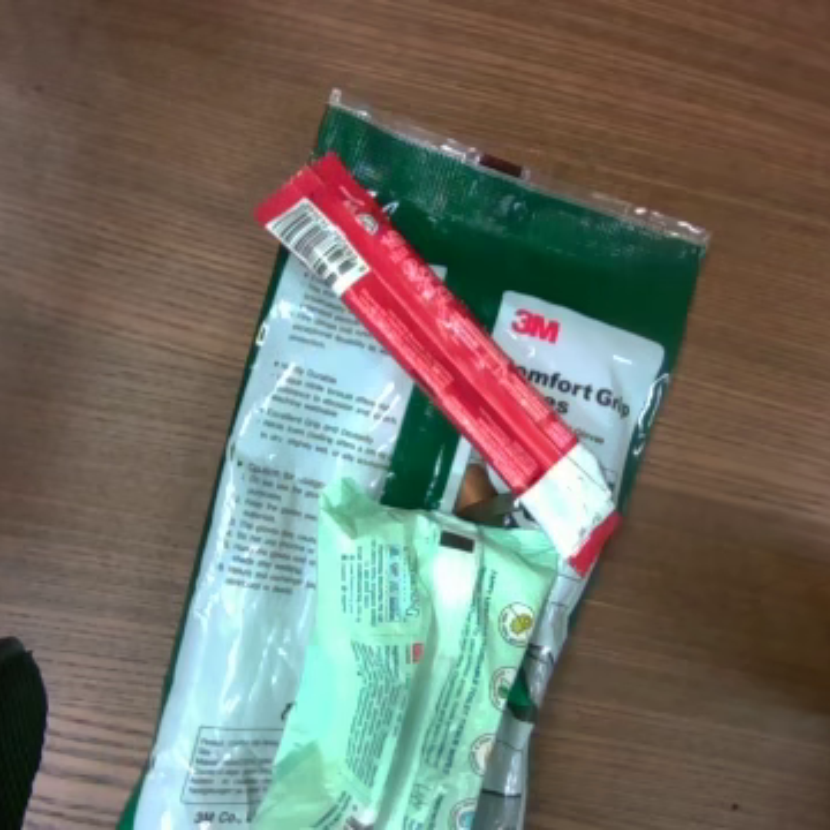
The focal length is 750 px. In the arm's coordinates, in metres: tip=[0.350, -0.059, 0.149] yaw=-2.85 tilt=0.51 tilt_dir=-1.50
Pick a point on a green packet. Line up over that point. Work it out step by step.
Green packet: pixel (432, 579)
Where the gripper would land: (413, 550)
Error right in the picture ≈ 0.006 m
Error up in the picture ≈ -0.009 m
Picture right, in the arm's axes = (cos(yaw), sin(yaw)) = (cos(-2.85), sin(-2.85)) = (-0.958, -0.287)
Picture up, in the arm's axes = (-sin(yaw), cos(yaw)) = (0.287, -0.958)
Move = error right × picture right + error up × picture up = 0.006 × (-0.958, -0.287) + (-0.009) × (0.287, -0.958) = (-0.008, 0.007) m
Target = tip + move = (0.350, -0.059) + (-0.008, 0.007) = (0.342, -0.052) m
Length of the move = √((-0.008)² + 0.007²) = 0.011 m
Already lined up (within 0.02 m)? 0.011 < 0.02, so yes
